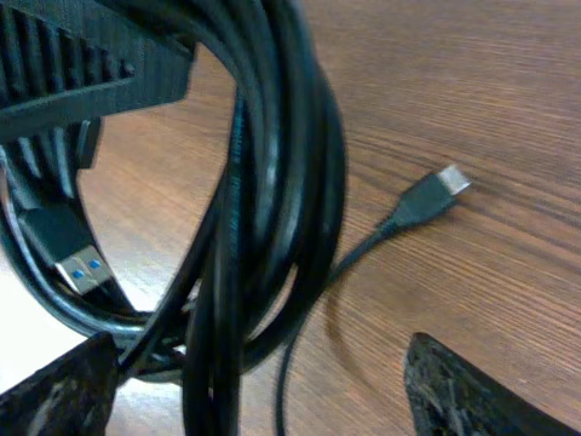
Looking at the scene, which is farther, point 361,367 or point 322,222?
point 361,367

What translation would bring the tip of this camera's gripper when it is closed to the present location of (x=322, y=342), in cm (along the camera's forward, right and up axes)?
(12.7, 2.5, -3.5)

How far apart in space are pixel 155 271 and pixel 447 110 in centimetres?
23.0

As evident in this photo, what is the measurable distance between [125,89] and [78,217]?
4.8 cm

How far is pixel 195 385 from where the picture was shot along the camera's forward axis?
7.9cm

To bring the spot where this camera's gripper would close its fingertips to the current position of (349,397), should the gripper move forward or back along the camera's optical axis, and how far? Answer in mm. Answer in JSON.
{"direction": "forward", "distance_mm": 111}

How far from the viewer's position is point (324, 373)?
0.707 ft

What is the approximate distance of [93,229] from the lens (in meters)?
0.351

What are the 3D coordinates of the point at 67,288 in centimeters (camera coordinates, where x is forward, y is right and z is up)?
(12.0, -7.2, -2.3)

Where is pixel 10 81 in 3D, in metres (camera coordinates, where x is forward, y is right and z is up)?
(0.099, -0.075, 0.036)

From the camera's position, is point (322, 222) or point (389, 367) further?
point (389, 367)

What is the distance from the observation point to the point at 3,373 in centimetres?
34.0

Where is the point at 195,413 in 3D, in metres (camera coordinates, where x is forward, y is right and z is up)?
(0.079, -0.020, -0.040)

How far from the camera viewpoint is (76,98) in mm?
104

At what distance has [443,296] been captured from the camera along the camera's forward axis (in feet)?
0.667

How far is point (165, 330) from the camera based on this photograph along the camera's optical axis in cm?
10.1

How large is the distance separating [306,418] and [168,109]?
0.285m

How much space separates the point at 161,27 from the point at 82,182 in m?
0.337

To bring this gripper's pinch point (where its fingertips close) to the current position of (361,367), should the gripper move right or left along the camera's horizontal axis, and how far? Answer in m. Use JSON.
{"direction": "right", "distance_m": 0.044}

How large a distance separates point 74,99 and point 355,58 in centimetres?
22.2

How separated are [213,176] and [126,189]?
0.329 ft

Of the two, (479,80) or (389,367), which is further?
(479,80)

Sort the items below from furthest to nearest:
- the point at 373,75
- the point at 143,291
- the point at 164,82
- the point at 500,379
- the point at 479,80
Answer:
the point at 143,291 > the point at 373,75 > the point at 479,80 > the point at 500,379 > the point at 164,82

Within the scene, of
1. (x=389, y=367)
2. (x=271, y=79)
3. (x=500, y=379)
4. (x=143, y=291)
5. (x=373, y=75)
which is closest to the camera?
(x=271, y=79)

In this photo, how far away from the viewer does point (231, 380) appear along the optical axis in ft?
0.262

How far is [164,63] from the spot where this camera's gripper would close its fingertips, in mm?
82

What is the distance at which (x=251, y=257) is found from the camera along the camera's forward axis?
77 mm
